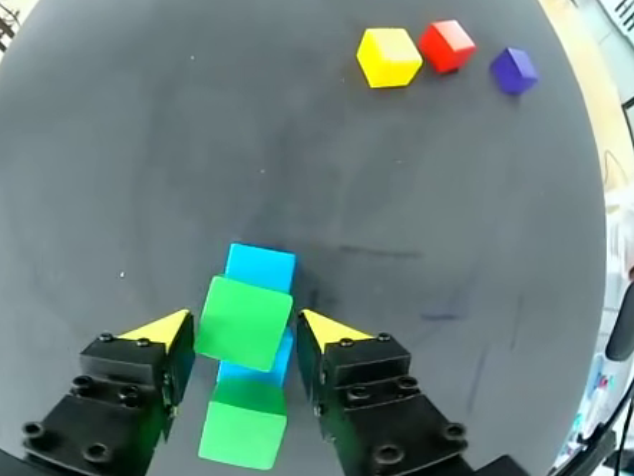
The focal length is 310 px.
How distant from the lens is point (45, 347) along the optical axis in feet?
0.433

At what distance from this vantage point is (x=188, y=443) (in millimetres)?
144

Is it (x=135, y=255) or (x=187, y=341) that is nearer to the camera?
(x=187, y=341)

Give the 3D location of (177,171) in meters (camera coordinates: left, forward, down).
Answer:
(0.080, 0.159, -0.038)

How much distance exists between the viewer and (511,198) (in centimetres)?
19.5

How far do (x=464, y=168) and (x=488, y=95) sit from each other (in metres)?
0.081

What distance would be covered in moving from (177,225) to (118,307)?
62 mm

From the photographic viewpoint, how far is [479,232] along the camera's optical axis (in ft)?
0.613

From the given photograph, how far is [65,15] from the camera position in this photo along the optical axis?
0.494 ft

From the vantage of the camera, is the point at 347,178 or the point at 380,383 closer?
the point at 380,383

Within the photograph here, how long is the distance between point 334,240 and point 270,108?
0.088 meters

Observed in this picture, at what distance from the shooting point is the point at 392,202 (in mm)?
178

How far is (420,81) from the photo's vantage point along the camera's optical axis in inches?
7.58

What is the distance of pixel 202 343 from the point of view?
0.099 m

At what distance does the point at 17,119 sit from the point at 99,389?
239 mm

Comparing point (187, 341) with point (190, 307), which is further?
point (190, 307)

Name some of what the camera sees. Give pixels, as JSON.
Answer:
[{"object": "purple cube", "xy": [514, 70]}]

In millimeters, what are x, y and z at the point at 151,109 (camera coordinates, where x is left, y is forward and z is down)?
(103, 159, -81)
